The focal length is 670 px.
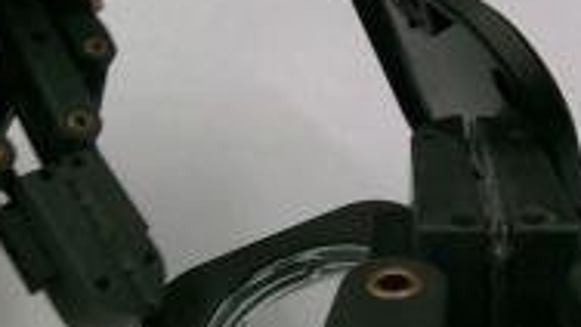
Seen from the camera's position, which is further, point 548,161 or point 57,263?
point 57,263

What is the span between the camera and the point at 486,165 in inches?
3.57

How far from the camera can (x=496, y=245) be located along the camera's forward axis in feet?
0.256

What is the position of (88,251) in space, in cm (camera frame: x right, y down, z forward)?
(-4.3, 1.9, 16.0)

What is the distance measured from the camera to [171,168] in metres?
0.340

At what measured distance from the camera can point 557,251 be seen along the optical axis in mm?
72

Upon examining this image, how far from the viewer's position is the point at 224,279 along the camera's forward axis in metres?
0.168

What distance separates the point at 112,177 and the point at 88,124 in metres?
0.014

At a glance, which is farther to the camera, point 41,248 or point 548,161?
point 41,248

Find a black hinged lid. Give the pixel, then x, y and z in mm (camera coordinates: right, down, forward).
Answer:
(440, 50), at (29, -22, 126)

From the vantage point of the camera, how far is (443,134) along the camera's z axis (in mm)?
105

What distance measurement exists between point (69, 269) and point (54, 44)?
0.186 ft

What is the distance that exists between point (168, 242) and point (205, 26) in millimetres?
191

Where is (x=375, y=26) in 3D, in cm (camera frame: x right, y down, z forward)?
(2.1, -3.4, 16.2)

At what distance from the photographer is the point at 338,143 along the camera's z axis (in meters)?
0.331

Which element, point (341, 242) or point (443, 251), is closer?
point (443, 251)

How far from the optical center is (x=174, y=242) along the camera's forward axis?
0.301 metres

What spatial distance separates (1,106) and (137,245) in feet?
0.198
